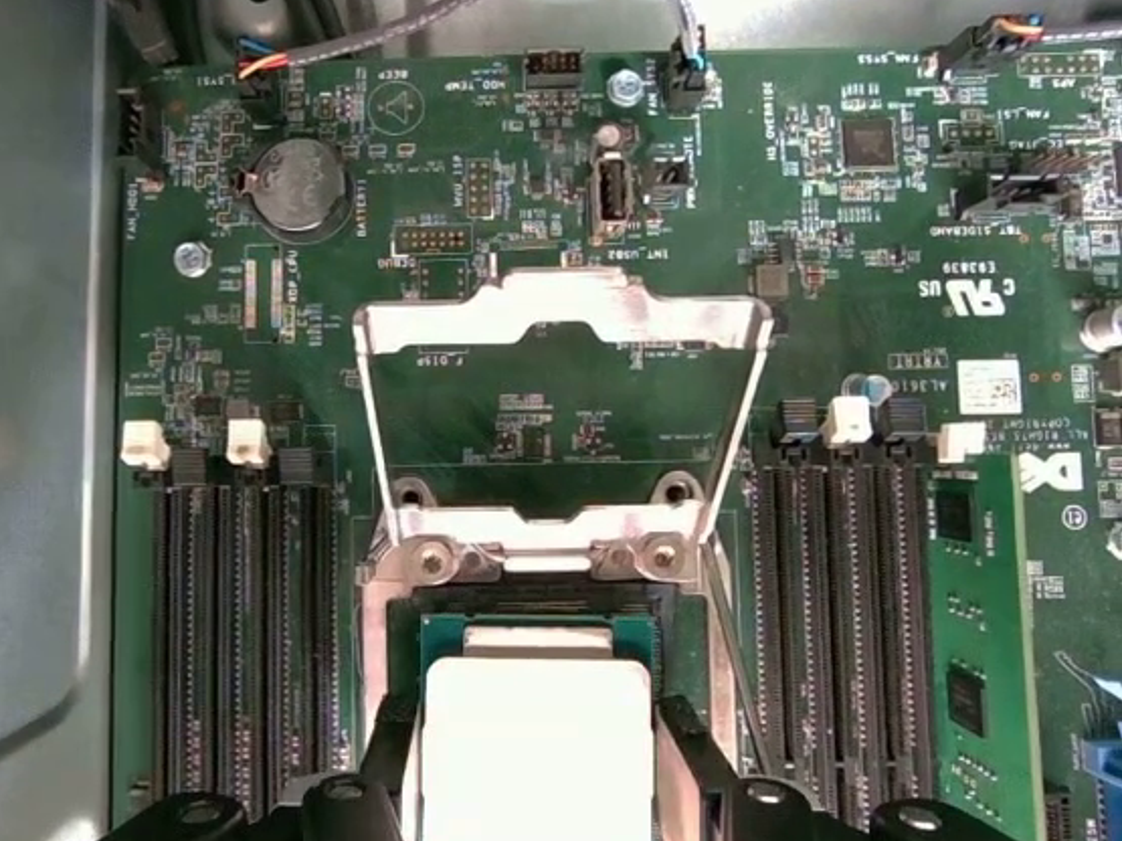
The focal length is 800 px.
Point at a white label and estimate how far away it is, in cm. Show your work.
Location: (987, 381)
Opposite edges: (959, 387), (1019, 387)
Size in the image = 1019 − 959 = 60 px
Actual size ≈ 1.3 cm
Depth = focal length × actual size ÷ size in the image = 800 × 1.3 ÷ 60 = 17.3 cm
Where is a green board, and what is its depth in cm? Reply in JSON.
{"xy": [910, 292], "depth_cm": 16.9}
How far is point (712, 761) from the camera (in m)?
0.114
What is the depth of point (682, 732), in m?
0.124
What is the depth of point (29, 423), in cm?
14.4
